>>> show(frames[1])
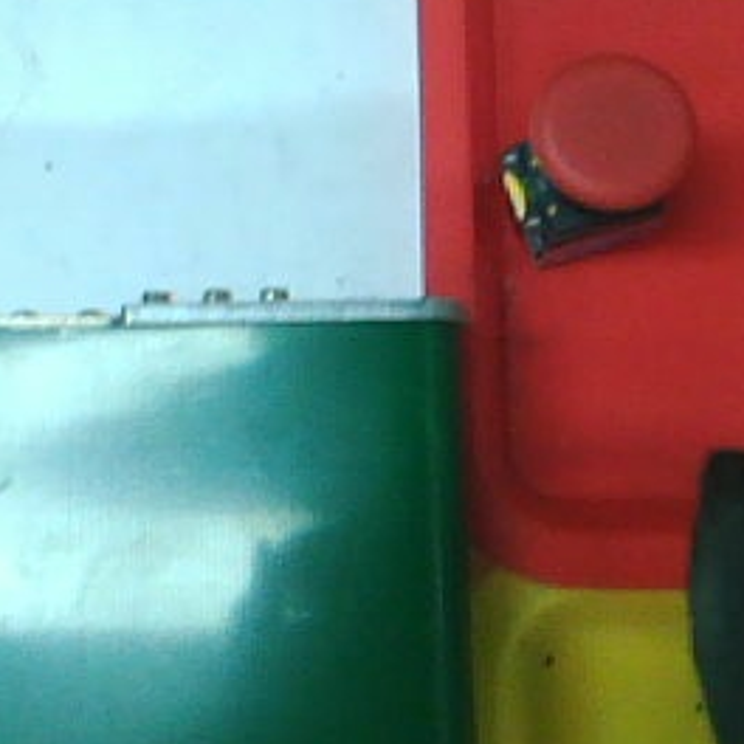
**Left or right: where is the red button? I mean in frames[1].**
right

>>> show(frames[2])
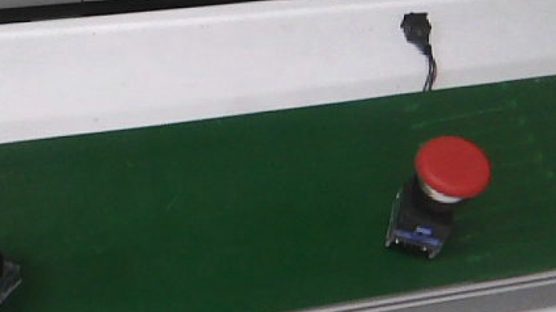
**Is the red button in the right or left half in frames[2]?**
right

